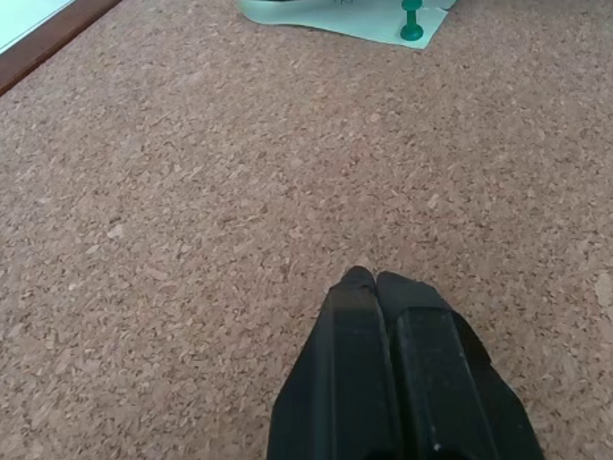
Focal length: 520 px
Q: 60 mm — is the spot at pixel (349, 193) closer than that to the camera?
A: No.
Q: For this image, determine the depth of the spot at pixel (90, 74). [millimeters] Leave out the unit.
A: 183
Q: does the spot at pixel (75, 447) sit further than 200 mm away from the lens
A: No.
Q: For the spot at pixel (286, 101) and the spot at pixel (182, 382), how much farther from the camera is the first? [millimeters] Leave out the unit.
A: 57
Q: What's the camera depth reading for the spot at pixel (537, 309)? [millimeters] Leave out the unit.
A: 101
